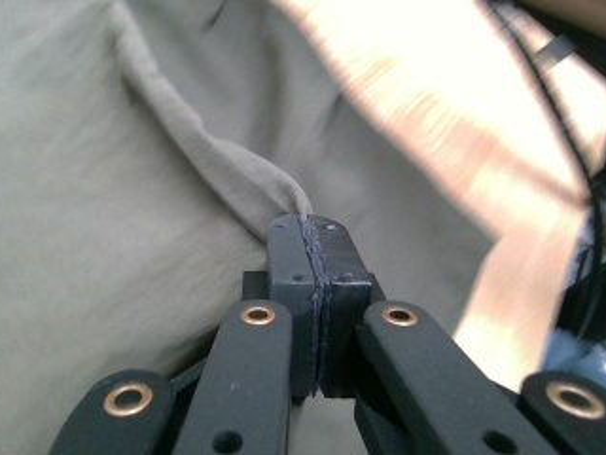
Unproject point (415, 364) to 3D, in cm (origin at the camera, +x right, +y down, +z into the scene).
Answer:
(1.7, 2.1, 6.4)

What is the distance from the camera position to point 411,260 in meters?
0.23

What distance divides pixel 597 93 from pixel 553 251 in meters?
0.24

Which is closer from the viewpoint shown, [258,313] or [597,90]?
[258,313]

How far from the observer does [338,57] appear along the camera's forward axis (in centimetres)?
29.6

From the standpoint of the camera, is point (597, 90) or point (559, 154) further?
point (597, 90)

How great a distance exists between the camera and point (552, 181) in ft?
1.08

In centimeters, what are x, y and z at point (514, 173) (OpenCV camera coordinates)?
(15.4, -4.0, 31.6)

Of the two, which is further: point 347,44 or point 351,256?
point 347,44

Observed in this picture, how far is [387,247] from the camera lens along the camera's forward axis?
0.23m

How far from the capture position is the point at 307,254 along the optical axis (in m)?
0.10

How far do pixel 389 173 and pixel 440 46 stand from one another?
168 millimetres

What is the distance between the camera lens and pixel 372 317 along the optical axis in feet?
0.25

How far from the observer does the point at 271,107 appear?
0.25 metres

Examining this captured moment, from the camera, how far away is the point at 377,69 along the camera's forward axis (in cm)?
30.8

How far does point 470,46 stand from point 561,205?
162 mm

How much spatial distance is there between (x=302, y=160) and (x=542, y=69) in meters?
0.30

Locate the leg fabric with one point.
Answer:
[245,179]
